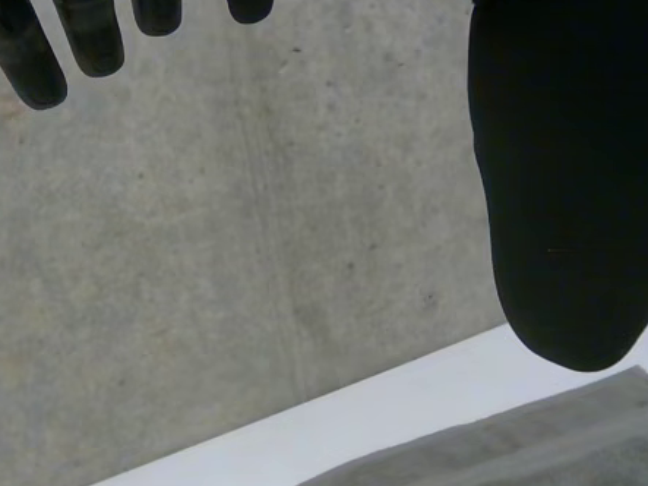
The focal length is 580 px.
[INFO] depth to the spot at (x=117, y=286): 60.2 centimeters
[INFO] distance the spot at (x=332, y=37) to the spot at (x=446, y=426): 46.5 centimeters
[INFO] camera range to the spot at (x=275, y=25): 65.9 centimeters
[INFO] nearest to cam (the spot at (x=95, y=352)|the spot at (x=332, y=37)): the spot at (x=95, y=352)
